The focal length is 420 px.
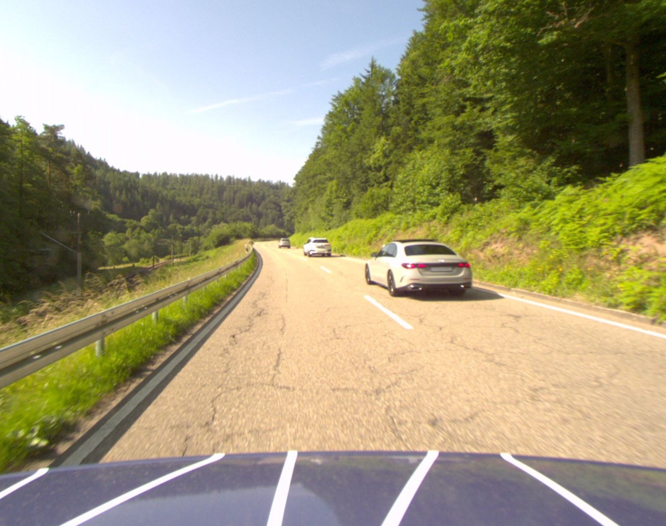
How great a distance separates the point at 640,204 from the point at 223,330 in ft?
30.3

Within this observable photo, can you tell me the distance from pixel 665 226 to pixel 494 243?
6.98m

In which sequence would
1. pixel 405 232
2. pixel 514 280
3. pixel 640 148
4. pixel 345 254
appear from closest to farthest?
pixel 514 280
pixel 640 148
pixel 405 232
pixel 345 254

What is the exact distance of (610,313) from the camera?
8.35 meters

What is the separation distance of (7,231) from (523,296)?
55.9 meters

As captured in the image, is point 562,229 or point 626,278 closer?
point 626,278

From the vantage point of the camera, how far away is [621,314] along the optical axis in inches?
326

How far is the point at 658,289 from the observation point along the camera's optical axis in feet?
27.5

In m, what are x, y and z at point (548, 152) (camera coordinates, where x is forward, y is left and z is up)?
(19.53, -9.54, 5.00)

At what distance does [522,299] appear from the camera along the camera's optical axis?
36.5ft

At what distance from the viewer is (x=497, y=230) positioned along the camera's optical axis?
15.7 metres

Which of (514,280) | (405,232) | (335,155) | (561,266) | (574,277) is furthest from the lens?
(335,155)

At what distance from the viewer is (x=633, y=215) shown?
9.76 meters

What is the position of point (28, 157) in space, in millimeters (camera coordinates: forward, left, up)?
(52450, 42003, 14432)

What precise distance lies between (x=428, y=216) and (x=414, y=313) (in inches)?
751

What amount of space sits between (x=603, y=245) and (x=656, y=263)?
5.29 feet

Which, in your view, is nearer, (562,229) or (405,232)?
(562,229)

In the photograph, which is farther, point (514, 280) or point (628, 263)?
point (514, 280)

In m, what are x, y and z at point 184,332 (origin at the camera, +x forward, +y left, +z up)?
(7.33, 2.72, -1.25)

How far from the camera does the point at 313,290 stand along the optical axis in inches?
527

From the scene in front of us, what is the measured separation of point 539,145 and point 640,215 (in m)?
10.7

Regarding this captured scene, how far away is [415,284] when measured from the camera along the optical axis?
895cm

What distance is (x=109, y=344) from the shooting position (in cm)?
474
